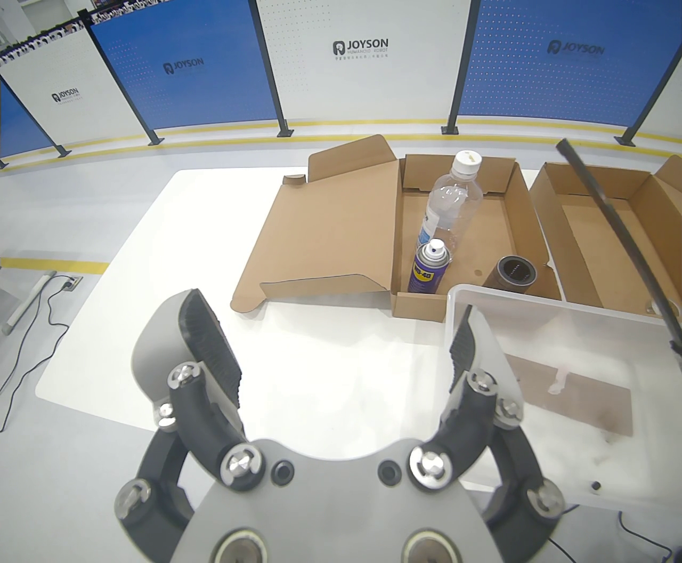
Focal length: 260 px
- far object pixel (563, 50) vs the blue spray can @ (430, 266): pixel (563, 50)
- pixel (118, 41)-the dark cylindrical sleeve @ (514, 273) closer to camera: the dark cylindrical sleeve @ (514, 273)
- pixel (304, 117) distance to camera: 2.25 meters
- Euclidean the blue spray can @ (430, 266)–the dark cylindrical sleeve @ (514, 273): 0.13 meters
- deeper of pixel (219, 464) and pixel (311, 417): pixel (311, 417)
- depth of pixel (86, 138): 2.71 meters
- estimated depth of pixel (324, 305): 0.42 meters
